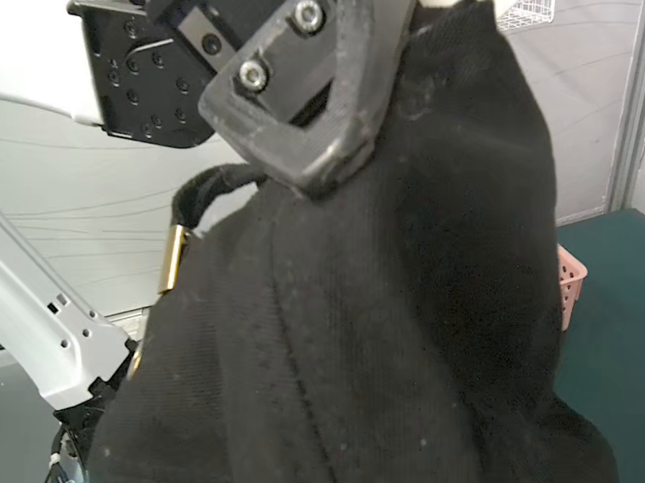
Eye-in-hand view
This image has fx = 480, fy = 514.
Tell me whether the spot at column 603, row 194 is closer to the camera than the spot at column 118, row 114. no
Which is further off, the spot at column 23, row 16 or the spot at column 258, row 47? the spot at column 23, row 16
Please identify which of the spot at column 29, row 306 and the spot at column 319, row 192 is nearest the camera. the spot at column 319, row 192
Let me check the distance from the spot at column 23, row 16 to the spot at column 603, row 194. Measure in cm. 84.0 cm
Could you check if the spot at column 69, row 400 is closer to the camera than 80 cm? yes
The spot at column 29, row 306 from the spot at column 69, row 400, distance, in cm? 7.7 cm
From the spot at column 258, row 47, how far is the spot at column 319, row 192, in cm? 6.3 cm
